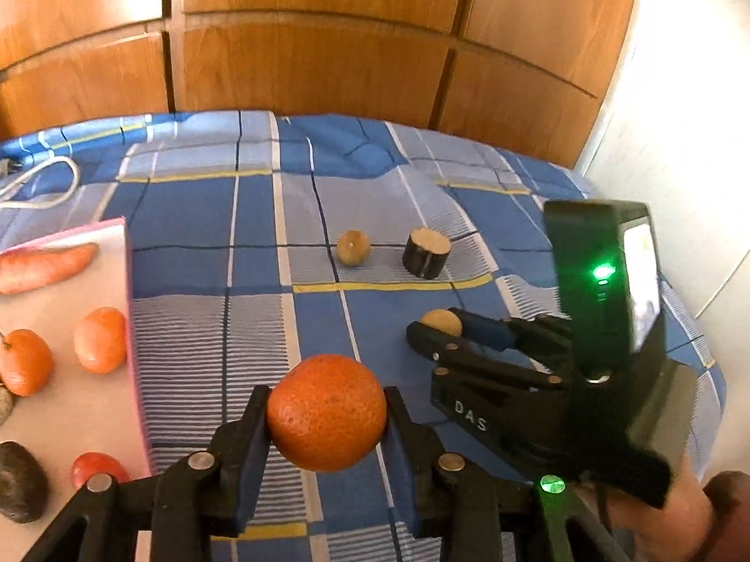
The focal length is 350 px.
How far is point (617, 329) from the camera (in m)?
0.080
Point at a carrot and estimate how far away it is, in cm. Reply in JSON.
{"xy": [66, 264], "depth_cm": 21.0}
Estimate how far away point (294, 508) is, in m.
0.146
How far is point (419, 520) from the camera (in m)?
0.060
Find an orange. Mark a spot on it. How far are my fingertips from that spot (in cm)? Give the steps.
Where the fingertips would meet: pixel (323, 394), depth ~ 13.1 cm
Orange: pixel (328, 408), depth ~ 9.3 cm
Forward = object depth - fingertip depth = 9.3 - 13.1 = -3.8 cm
Right of the fingertips ~ 0.1 cm
Down from the fingertips ~ -0.6 cm
Total distance = sqrt(forward**2 + right**2 + down**2) = sqrt((-3.8)**2 + 0.1**2 + (-0.6)**2) = 3.8 cm
